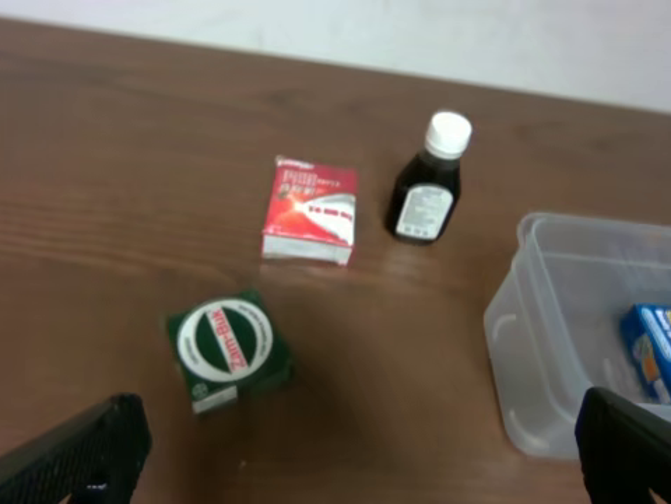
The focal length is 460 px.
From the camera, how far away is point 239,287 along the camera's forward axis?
1.112 ft

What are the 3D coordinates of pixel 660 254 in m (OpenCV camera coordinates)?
(0.216, 0.001, 0.291)

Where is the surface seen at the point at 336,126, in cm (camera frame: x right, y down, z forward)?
(0.1, -13.3, 48.4)

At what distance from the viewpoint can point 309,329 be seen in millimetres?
324

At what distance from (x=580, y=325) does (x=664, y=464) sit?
0.332 m

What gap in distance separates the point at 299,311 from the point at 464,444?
14.3 cm

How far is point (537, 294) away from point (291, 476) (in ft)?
0.580

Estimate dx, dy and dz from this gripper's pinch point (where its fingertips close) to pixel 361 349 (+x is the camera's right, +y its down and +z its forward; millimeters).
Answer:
(16, 35, 225)

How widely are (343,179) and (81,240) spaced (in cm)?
20.7

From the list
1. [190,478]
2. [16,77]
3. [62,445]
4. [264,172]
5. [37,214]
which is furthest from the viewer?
[16,77]

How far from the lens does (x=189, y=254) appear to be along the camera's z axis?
35.2 cm

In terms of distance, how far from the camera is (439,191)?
13.56 inches

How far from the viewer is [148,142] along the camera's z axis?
428 mm

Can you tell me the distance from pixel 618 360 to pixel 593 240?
119 mm

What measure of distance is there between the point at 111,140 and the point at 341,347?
289 mm

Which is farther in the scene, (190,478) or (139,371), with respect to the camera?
(139,371)

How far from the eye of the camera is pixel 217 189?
40.0 centimetres

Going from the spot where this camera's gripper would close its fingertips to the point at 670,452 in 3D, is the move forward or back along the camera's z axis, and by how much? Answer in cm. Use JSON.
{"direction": "back", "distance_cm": 3.2}

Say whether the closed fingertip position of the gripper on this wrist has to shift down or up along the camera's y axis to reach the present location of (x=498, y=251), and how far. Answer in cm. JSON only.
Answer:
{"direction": "up", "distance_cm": 3.5}

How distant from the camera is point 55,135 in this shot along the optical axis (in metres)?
0.417

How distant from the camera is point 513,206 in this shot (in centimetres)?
44.2

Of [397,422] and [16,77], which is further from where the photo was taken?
[16,77]

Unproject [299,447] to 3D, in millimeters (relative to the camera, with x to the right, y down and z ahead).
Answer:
(-21, 117, 272)

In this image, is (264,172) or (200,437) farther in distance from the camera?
(264,172)

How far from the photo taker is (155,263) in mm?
342

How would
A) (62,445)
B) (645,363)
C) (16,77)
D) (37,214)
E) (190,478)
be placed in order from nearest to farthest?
(62,445) < (190,478) < (645,363) < (37,214) < (16,77)

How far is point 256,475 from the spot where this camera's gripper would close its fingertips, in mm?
195
